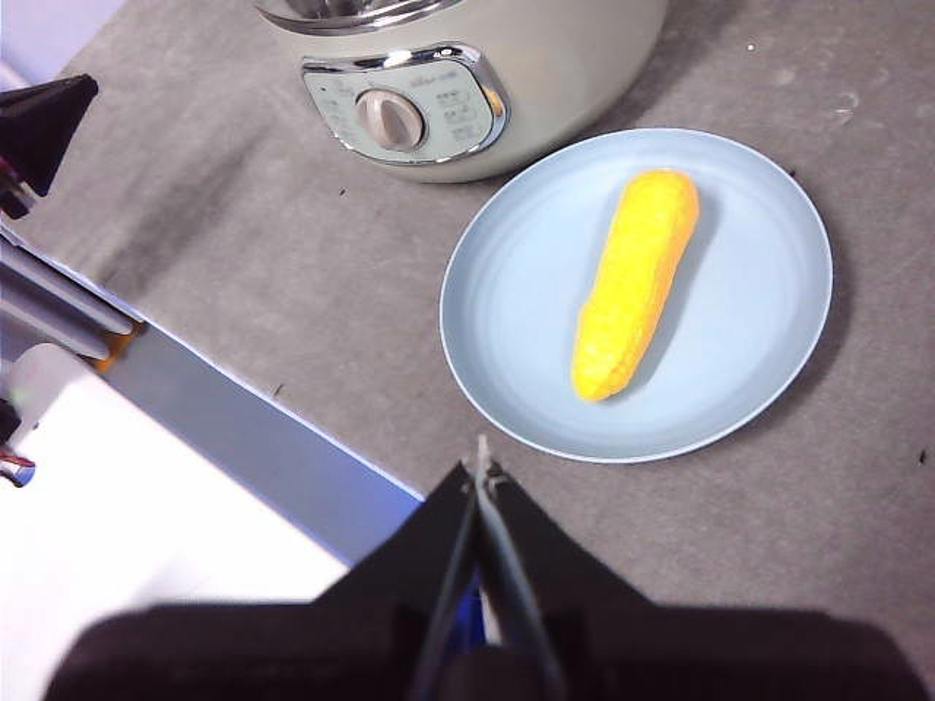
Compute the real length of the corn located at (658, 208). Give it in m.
0.127 m
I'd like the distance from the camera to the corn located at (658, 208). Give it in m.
0.333 m
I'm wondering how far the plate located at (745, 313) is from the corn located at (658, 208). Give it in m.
0.069 m
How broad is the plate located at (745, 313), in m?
0.196 m
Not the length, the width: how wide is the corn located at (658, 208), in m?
0.036 m
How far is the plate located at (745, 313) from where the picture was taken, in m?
0.330 m
